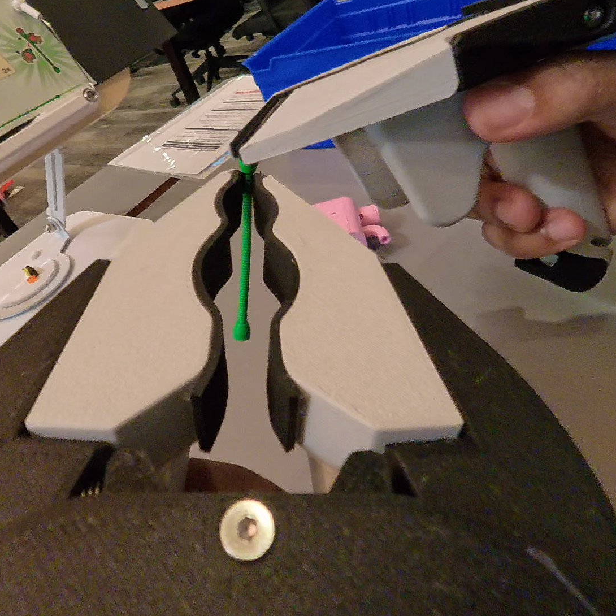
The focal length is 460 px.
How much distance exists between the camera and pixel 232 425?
255 mm

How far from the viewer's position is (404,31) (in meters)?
0.493

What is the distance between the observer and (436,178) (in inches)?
5.70

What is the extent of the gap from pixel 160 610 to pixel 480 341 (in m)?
0.061

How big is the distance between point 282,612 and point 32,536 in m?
0.028

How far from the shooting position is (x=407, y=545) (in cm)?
5.7

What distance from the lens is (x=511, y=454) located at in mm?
70

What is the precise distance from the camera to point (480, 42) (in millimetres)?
115

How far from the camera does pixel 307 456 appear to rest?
0.768 ft

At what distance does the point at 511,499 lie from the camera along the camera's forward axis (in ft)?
0.216

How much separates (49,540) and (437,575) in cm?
4.1

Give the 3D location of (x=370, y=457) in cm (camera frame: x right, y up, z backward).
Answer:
(0.8, -1.9, -6.7)

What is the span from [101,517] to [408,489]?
38 mm

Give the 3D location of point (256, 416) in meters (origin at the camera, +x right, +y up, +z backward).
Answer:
(-0.029, -0.054, -0.256)

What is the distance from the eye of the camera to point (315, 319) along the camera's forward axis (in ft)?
0.277

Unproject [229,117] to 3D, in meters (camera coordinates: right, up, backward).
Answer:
(-0.110, 0.266, -0.584)
